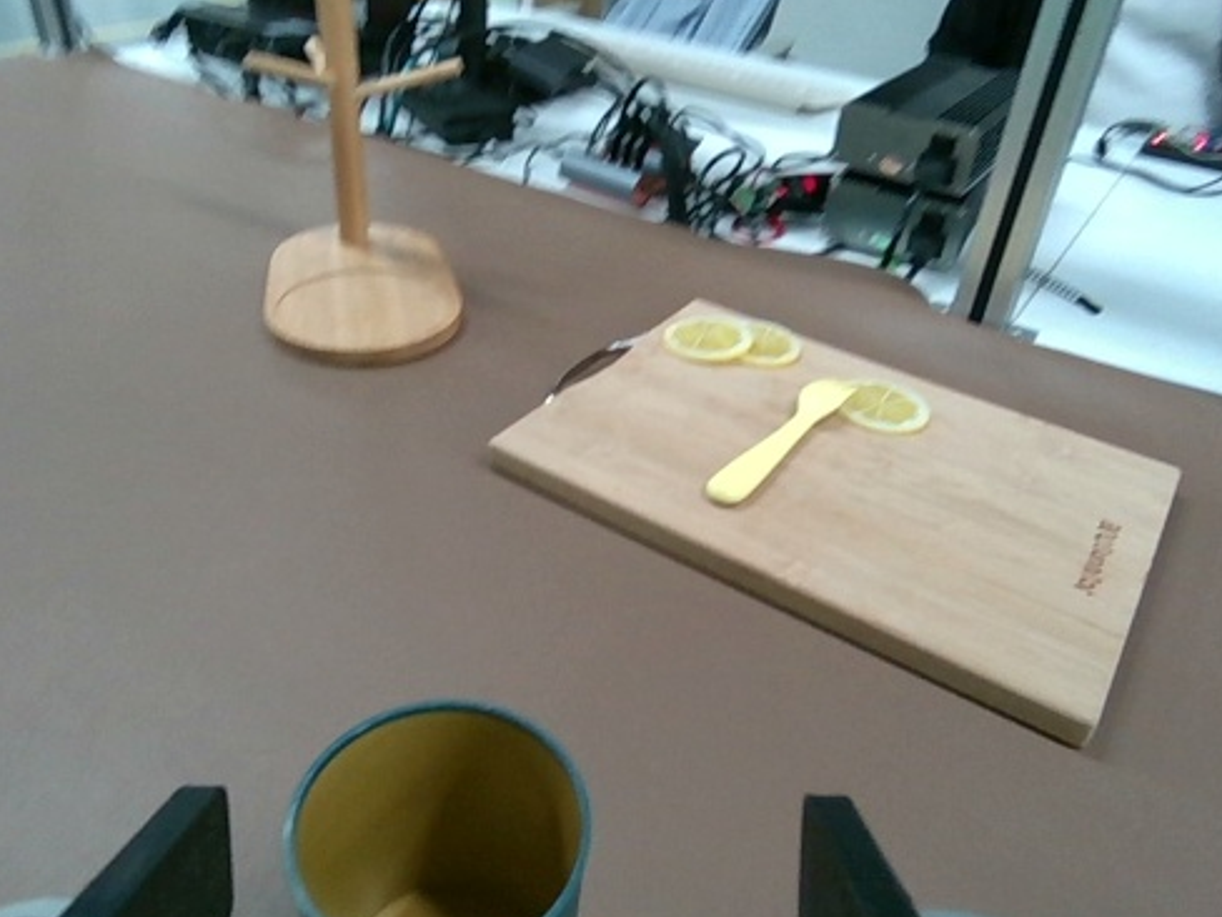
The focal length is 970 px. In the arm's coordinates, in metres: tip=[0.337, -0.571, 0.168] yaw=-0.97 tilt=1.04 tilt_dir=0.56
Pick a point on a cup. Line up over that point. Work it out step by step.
Cup: at (434, 833)
Going straight down, the gripper lands: below the image
Gap right in the image: about -0.030 m
Gap up in the image: about 0.098 m
Image right, in the arm's axes = (cos(yaw), sin(yaw)) = (cos(-0.97), sin(-0.97)) = (0.565, -0.825)
Image up, in the arm's axes = (-sin(yaw), cos(yaw)) = (0.825, 0.565)
Move = gap right * image right + gap up * image up = -0.030 * (0.565, -0.825) + 0.098 * (0.825, 0.565) = (0.064, 0.080) m
New position = tip + move = (0.337, -0.571) + (0.064, 0.080) = (0.401, -0.491) m
Length of the move = sqrt(0.064^2 + 0.080^2) = 0.102 m
Lined up before moving (within 0.02 m)? 0.102 >= 0.02, so no
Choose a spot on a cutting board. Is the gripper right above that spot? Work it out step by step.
Cutting board: at (980, 544)
Going straight down, the gripper lands: below the image
Gap right in the image: about 0.229 m
Gap up in the image: about 0.286 m
Image right, in the arm's axes = (cos(yaw), sin(yaw)) = (cos(-0.97), sin(-0.97)) = (0.565, -0.825)
Image up, in the arm's axes = (-sin(yaw), cos(yaw)) = (0.825, 0.565)
Move = gap right * image right + gap up * image up = 0.229 * (0.565, -0.825) + 0.286 * (0.825, 0.565) = (0.365, -0.027) m
New position = tip + move = (0.337, -0.571) + (0.365, -0.027) = (0.702, -0.598) m
Length of the move = sqrt(0.365^2 + (-0.027)^2) = 0.366 m
Lined up (within 0.02 m)? 0.366 >= 0.02, so no
